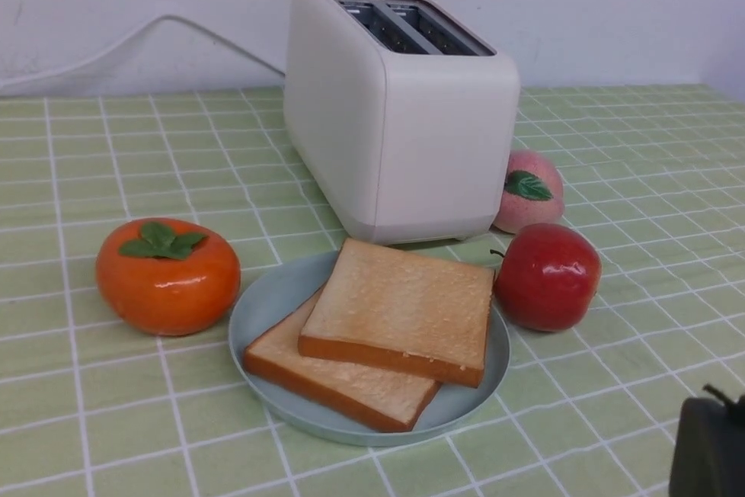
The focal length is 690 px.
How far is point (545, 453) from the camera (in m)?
0.432
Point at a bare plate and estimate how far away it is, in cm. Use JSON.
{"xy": [286, 285], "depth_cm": 49.7}
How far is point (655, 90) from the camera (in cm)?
113.3
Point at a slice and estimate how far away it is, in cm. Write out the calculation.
Position in the image: (398, 319)
Edges: (322, 296), (488, 327)
Span in pixels = √((488 − 322)² + (327 − 296)²) = 169 px
Real span ≈ 11.3 cm
Distance = focal length × real span ÷ span in pixels = 690 × 11.3 ÷ 169 = 46.1 cm
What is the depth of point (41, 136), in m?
0.624
